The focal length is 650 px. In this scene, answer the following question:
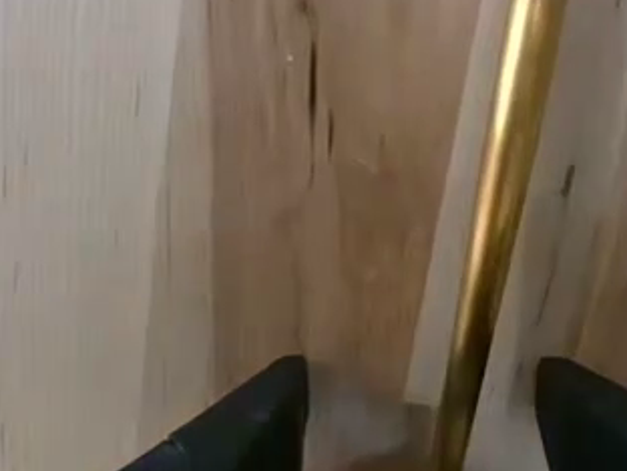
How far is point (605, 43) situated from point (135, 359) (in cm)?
8.8

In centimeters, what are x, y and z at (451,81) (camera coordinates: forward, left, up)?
(9.7, -2.1, 2.3)

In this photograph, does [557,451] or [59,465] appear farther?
[59,465]

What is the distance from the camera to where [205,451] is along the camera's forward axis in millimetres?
70

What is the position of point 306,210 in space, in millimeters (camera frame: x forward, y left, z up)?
(102, 1, 4)

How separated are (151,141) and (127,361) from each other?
0.118ft

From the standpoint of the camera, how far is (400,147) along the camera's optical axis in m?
0.099

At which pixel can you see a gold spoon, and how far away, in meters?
[497, 228], 0.098 meters

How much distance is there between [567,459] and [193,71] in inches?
3.10

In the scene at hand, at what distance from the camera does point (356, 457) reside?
4.28 inches

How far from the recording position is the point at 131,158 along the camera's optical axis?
0.337 ft

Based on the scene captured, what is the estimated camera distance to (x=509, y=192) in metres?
0.097

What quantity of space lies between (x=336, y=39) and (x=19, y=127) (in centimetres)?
5.0

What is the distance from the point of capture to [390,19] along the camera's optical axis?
0.315 ft

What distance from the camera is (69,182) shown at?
4.11 inches

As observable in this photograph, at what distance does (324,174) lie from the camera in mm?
101
